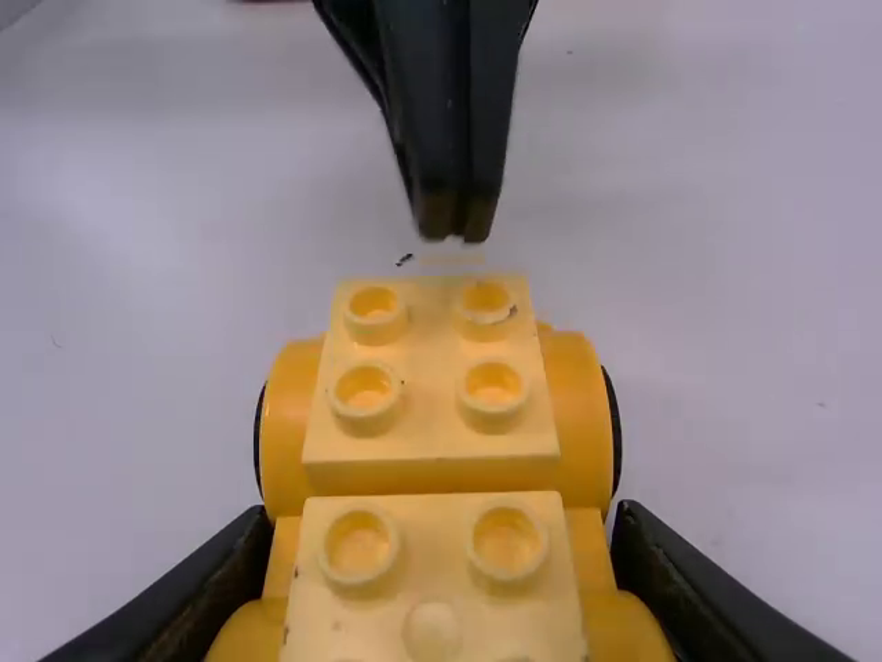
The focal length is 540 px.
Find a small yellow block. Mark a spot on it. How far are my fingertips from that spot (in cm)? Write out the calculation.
Where the fingertips would meet: pixel (446, 535), depth ≈ 9.5 cm
Small yellow block: pixel (423, 578), depth ≈ 6.1 cm
Forward = object depth - fingertip depth = 6.1 - 9.5 = -3.4 cm
Right of the fingertips ≈ -0.3 cm
Down from the fingertips ≈ -0.7 cm
Distance = √(forward² + right² + down²) = √((-3.4)² + (-0.3)² + (-0.7)²) = 3.5 cm
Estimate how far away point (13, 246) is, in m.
0.17
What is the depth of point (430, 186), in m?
0.06
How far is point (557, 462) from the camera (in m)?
0.07
